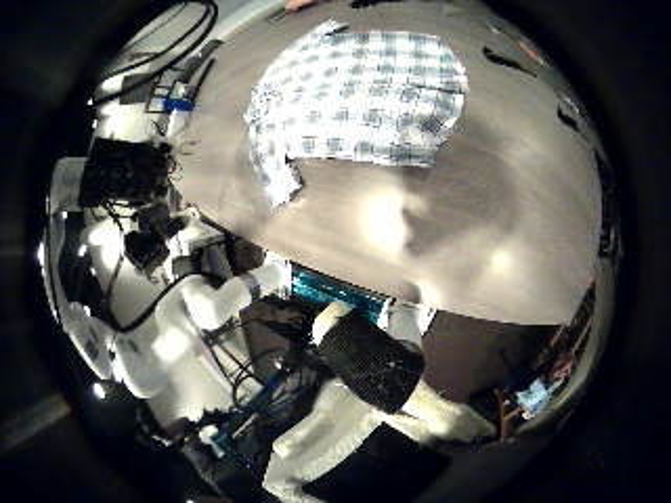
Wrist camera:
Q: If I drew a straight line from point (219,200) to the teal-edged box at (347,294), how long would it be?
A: ~57.7 cm
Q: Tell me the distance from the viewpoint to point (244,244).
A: That's 172.5 cm.
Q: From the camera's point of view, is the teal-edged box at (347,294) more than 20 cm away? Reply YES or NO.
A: YES
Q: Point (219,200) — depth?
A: I'd say 51.4 cm.
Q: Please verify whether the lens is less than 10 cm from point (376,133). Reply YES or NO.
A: NO
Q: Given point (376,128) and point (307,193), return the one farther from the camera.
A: Point (307,193) is deeper.
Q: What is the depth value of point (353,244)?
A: About 32.8 cm from the camera.
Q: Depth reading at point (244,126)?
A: 38.3 cm.
